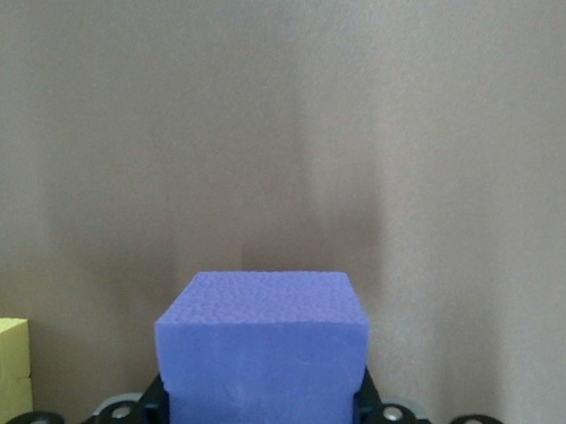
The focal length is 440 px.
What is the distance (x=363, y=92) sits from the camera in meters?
0.18

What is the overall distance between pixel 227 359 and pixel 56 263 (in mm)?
114

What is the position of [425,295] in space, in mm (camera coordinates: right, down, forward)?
(62, 36, 188)

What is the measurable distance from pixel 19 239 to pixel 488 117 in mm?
209

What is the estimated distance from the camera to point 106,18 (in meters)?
0.19

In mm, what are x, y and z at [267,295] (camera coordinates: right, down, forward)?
(-5, 27, 144)

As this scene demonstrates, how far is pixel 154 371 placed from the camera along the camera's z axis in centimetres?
19.8

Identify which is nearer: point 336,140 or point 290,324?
point 290,324

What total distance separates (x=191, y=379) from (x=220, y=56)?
0.13m

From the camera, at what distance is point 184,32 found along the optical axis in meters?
0.18

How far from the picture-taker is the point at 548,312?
0.19 metres

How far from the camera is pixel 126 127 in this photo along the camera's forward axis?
0.19m

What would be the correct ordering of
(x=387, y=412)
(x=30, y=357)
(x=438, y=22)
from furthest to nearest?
(x=30, y=357), (x=438, y=22), (x=387, y=412)

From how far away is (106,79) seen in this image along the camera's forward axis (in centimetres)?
18.8

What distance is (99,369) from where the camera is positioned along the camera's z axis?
199mm

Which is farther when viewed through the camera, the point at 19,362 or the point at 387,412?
the point at 19,362

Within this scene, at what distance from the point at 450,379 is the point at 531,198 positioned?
8.6cm

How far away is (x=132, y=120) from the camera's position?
18.9cm

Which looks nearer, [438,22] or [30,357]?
[438,22]

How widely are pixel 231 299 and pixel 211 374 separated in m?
0.03

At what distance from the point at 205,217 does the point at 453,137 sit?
0.11 m

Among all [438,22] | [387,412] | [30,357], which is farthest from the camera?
[30,357]

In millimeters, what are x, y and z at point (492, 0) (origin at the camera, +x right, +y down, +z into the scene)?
(85, -86, 176)
